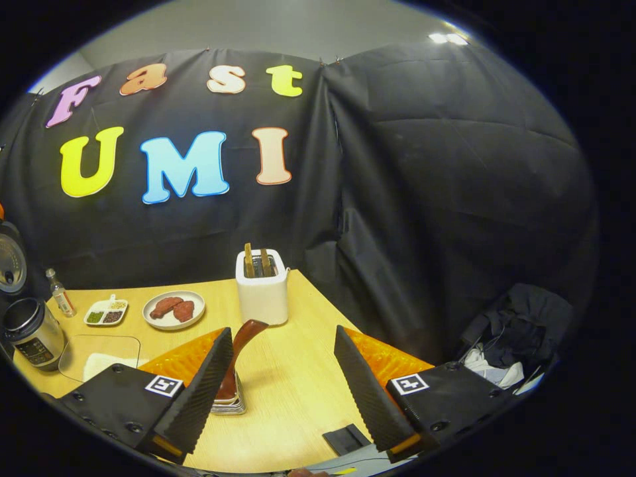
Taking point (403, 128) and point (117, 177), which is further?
point (403, 128)

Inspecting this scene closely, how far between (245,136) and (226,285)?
0.714 metres

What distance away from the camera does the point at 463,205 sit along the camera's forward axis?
0.635 m

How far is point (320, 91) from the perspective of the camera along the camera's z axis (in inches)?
36.92

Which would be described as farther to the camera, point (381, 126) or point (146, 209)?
point (381, 126)

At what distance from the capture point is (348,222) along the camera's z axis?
1.056 m

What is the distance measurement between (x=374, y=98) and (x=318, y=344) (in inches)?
44.23

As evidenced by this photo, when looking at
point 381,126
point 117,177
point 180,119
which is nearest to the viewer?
point 117,177

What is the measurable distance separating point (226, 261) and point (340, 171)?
738 millimetres

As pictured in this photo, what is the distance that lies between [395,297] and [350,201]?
570 millimetres

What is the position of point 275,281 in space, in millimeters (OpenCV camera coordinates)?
(-99, 115, 489)

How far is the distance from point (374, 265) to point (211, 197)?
0.795 meters

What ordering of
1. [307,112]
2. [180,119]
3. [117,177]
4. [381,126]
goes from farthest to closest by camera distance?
[307,112], [381,126], [180,119], [117,177]

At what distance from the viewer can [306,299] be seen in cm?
66.0

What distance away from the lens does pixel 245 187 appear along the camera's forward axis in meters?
0.849

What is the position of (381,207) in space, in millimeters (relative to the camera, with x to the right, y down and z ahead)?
(294, -157, 934)

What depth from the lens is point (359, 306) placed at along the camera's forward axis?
1021mm

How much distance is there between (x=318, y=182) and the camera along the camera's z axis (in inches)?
39.92

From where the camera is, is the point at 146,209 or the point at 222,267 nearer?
the point at 146,209

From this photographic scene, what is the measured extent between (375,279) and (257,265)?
0.605m

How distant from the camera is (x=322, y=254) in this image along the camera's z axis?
3.529 ft

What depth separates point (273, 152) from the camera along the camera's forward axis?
34.82 inches

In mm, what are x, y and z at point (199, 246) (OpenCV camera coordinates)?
(-485, 38, 785)
